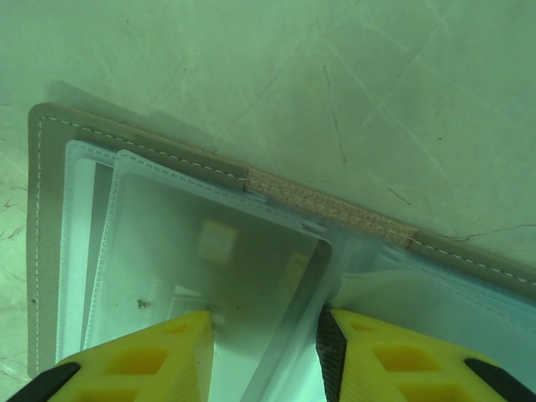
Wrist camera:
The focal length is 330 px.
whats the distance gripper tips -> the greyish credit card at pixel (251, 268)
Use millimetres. approximately 21 mm
